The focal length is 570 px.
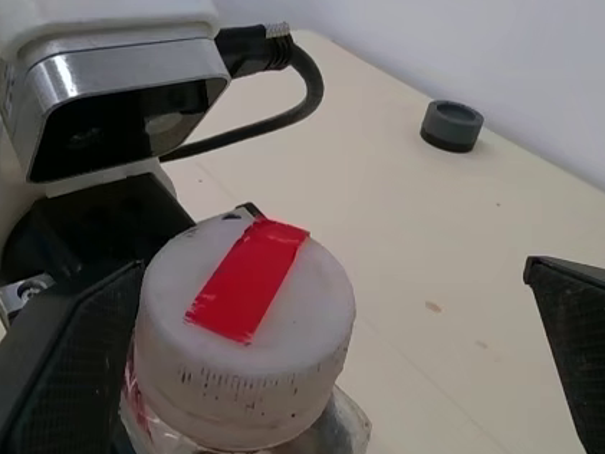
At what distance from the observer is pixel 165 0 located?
111 millimetres

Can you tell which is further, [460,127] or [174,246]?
[460,127]

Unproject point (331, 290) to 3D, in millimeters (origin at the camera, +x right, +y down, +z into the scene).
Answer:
(5, 12, 108)

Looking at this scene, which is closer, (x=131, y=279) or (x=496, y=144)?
(x=131, y=279)

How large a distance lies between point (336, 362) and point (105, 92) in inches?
2.52

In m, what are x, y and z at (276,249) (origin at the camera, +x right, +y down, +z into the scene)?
(-0.005, 0.004, 0.112)

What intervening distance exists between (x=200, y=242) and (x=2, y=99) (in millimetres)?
51

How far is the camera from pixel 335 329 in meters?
0.101

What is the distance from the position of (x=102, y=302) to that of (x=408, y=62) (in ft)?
2.430

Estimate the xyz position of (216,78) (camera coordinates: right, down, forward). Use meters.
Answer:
(-0.018, -0.031, 0.116)

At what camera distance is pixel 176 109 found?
124 millimetres

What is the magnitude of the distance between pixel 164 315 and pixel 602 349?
6.8cm

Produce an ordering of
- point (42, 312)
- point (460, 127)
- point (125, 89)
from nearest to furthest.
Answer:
point (42, 312), point (125, 89), point (460, 127)

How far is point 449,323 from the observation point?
38.7cm

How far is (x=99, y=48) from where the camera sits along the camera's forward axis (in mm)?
103

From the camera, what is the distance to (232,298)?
0.101 m

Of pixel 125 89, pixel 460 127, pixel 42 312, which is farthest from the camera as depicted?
pixel 460 127

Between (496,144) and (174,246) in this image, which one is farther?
(496,144)

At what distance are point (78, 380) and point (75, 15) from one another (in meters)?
0.066

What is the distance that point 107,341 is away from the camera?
82 millimetres

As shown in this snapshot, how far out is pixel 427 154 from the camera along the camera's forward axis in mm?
610

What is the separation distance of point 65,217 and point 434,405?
0.249 m

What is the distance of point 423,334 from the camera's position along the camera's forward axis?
0.373 metres
